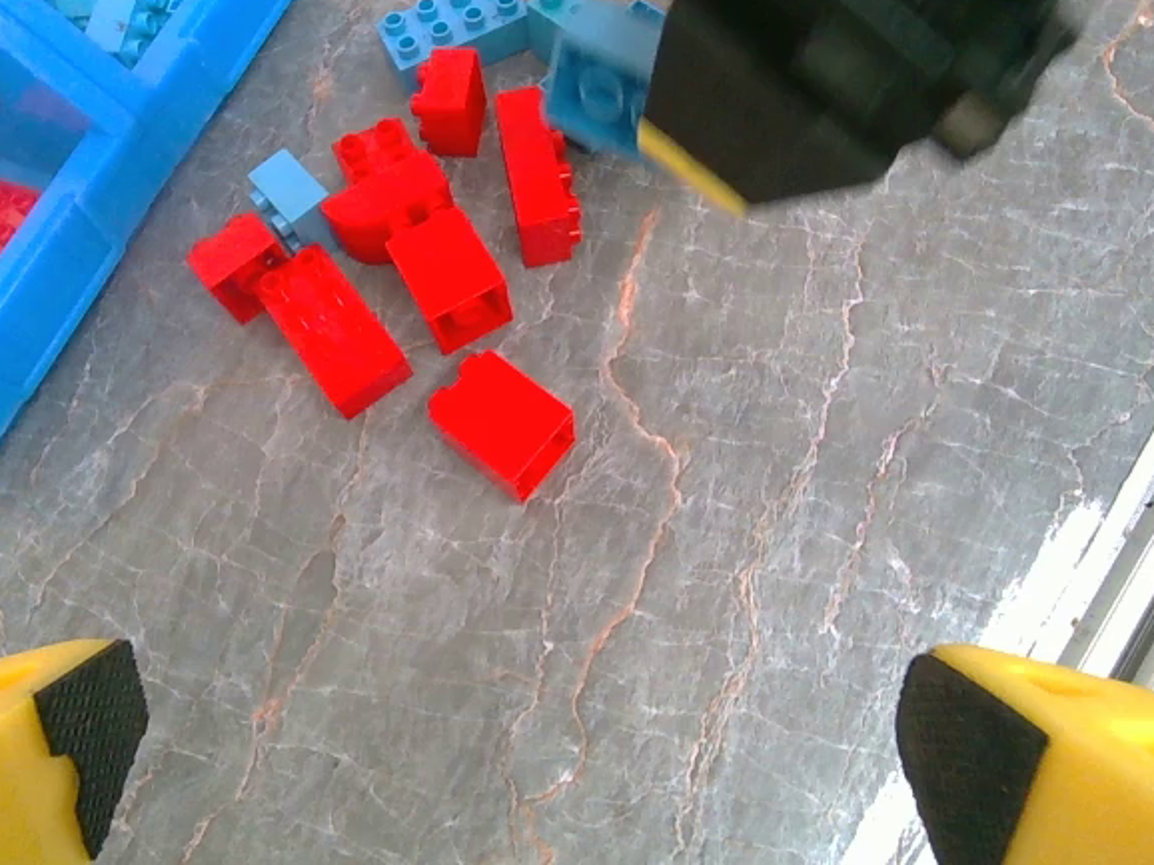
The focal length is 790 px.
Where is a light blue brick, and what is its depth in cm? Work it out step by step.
Pixel: (478, 14)
Edge pixels: (389, 57), (522, 4)
Span in the image = √((522 - 389)² + (57 - 4)²) = 143 px
True span ≈ 6.3 cm
Depth = focal length · true span / span in the image = 790 · 6.3 / 143 = 34.8 cm
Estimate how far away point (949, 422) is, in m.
0.278
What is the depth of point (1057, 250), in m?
0.298
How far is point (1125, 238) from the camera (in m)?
0.297
